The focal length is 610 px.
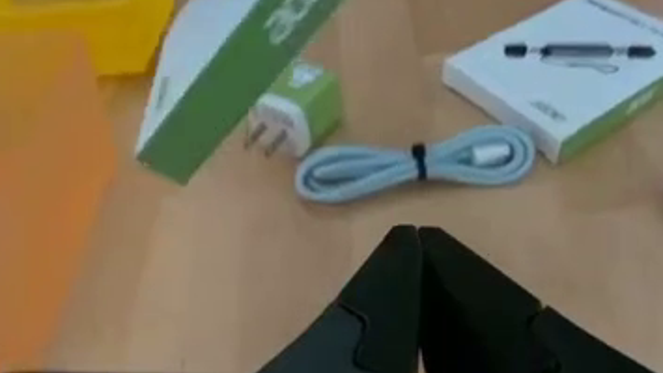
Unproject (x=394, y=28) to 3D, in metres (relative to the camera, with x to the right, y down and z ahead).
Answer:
(0.040, -0.100, 0.377)

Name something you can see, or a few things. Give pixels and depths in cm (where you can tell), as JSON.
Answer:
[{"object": "green cube", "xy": [299, 105], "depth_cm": 29.1}, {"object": "coiled blue-grey cord", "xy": [408, 163]}]

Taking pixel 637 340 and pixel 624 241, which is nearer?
pixel 637 340

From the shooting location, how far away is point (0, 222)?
0.226 m

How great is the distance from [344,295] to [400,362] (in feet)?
0.056

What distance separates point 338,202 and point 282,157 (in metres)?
0.044

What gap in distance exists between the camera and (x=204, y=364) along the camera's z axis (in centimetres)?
23.2

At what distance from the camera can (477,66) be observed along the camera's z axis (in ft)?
1.037

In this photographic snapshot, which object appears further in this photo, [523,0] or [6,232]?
[523,0]

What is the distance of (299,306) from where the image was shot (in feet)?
0.802

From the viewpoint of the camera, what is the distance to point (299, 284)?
25.2 centimetres

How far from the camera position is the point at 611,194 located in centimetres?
26.5

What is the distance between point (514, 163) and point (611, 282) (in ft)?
0.221

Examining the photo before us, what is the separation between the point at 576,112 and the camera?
0.929ft

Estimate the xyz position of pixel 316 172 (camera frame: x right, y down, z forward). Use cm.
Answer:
(-0.7, -0.7, 28.4)

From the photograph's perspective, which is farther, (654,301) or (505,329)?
(654,301)

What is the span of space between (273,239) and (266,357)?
0.185 ft

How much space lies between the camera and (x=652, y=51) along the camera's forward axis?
0.305m
